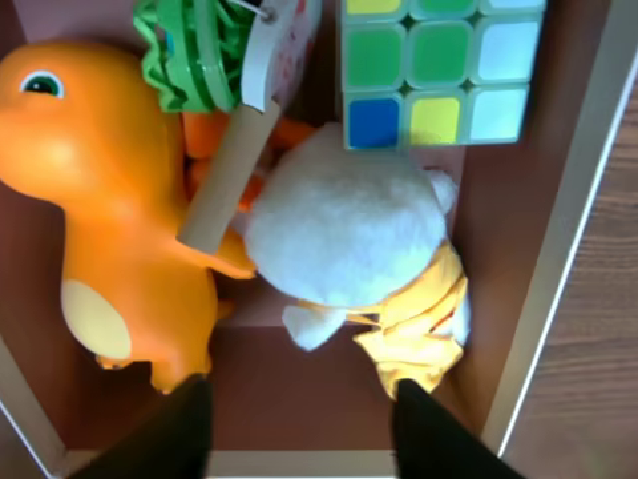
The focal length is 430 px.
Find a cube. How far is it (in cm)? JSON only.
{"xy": [372, 41], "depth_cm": 12.7}
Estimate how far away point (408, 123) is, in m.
0.14
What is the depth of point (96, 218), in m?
0.15
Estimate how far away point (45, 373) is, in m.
0.18
